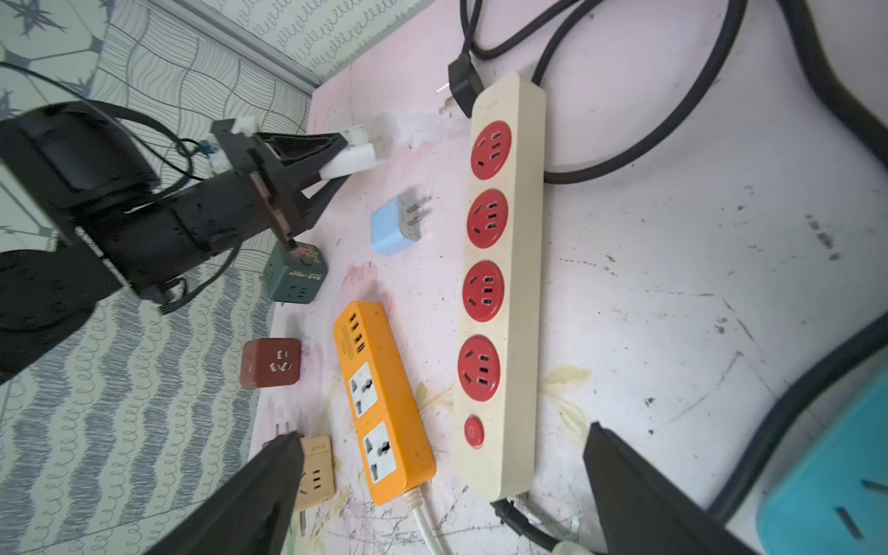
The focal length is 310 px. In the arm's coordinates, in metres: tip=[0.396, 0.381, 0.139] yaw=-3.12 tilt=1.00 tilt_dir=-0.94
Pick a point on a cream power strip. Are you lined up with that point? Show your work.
Cream power strip: pixel (495, 396)
Spot straight below the gripper: (581, 413)
Offset right in the picture ≈ -0.037 m
Offset up in the picture ≈ 0.010 m
Picture right, in the arm's axes = (cos(yaw), sin(yaw)) = (cos(-3.12), sin(-3.12)) = (-1.000, -0.022)
Picture up, in the arm's axes = (-sin(yaw), cos(yaw)) = (0.022, -1.000)
Move = offset right × picture right + offset up × picture up = -0.037 × (-1.000, -0.022) + 0.010 × (0.022, -1.000) = (0.037, -0.009) m
Target = tip + move = (0.396, 0.381) + (0.037, -0.009) = (0.433, 0.372) m
Length of the move = √(0.037² + (-0.009)²) = 0.038 m
Lined up (within 0.02 m)? 0.038 ≥ 0.02, so no
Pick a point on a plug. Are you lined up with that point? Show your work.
Plug: pixel (396, 218)
Spot straight below the gripper: (581, 413)
Offset right in the picture ≈ -0.138 m
Offset up in the picture ≈ 0.150 m
Picture right, in the arm's axes = (cos(yaw), sin(yaw)) = (cos(-3.12), sin(-3.12)) = (-1.000, -0.022)
Picture up, in the arm's axes = (-sin(yaw), cos(yaw)) = (0.022, -1.000)
Move = offset right × picture right + offset up × picture up = -0.138 × (-1.000, -0.022) + 0.150 × (0.022, -1.000) = (0.141, -0.147) m
Target = tip + move = (0.396, 0.381) + (0.141, -0.147) = (0.537, 0.234) m
Length of the move = √(0.141² + (-0.147)²) = 0.204 m
Lined up (within 0.02 m)? 0.204 ≥ 0.02, so no
